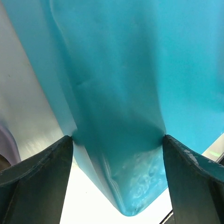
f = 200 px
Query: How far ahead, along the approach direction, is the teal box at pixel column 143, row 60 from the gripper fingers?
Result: The teal box at pixel column 143, row 60 is 1.5 centimetres ahead.
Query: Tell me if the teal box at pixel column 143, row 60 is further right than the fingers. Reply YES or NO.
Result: YES.
